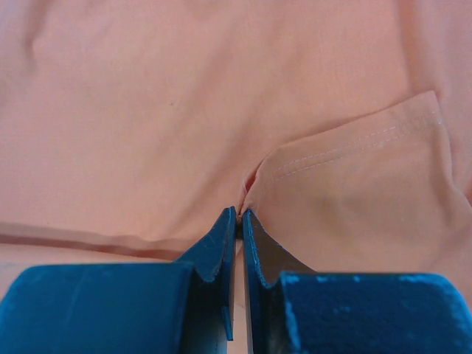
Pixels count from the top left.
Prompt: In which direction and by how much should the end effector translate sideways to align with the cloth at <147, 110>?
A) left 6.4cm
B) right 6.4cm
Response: A

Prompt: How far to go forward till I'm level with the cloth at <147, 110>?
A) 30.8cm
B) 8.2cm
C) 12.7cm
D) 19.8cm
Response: B

